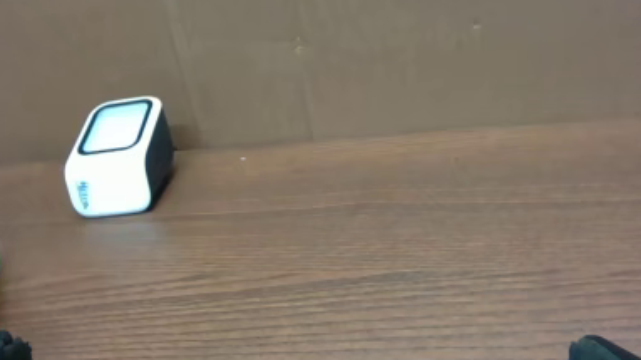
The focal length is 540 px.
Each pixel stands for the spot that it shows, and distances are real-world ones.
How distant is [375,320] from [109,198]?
0.32 metres

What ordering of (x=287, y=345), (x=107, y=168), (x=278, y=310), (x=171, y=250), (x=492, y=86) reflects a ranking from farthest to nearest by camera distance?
(x=492, y=86)
(x=107, y=168)
(x=171, y=250)
(x=278, y=310)
(x=287, y=345)

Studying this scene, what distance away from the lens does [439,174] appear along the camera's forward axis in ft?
1.75

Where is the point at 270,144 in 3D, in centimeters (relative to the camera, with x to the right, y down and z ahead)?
(-6.2, -4.4, 67.1)

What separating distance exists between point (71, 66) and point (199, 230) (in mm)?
332

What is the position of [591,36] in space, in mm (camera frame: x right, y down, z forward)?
(272, -145, 544)

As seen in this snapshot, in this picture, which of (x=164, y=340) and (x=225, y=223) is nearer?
(x=164, y=340)

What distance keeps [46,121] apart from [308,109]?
37.7 centimetres

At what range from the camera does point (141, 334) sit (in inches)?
15.54

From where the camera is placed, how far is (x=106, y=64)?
26.47 inches

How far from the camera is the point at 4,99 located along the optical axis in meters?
0.73

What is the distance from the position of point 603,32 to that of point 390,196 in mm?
273

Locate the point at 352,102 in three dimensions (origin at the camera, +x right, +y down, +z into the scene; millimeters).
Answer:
(37, -90, 630)

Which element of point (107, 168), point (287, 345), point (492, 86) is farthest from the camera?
point (492, 86)

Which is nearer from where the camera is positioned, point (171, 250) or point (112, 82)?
point (171, 250)

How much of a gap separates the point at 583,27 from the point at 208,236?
42.2 cm

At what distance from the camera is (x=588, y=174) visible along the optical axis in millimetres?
488

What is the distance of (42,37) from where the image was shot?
673 millimetres

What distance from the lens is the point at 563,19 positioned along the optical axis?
542 mm

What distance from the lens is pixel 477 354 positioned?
0.33 metres

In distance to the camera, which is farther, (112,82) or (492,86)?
(112,82)

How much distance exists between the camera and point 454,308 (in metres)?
0.37

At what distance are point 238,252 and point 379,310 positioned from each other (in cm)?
14.7
